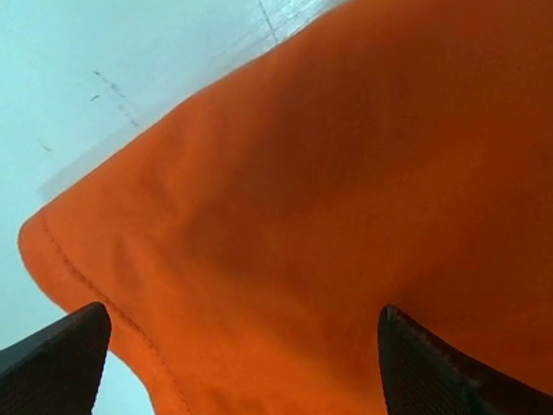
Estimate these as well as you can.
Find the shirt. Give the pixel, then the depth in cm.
(372, 220), 13.6 cm
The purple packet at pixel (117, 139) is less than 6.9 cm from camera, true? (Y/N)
I can't see the purple packet here.
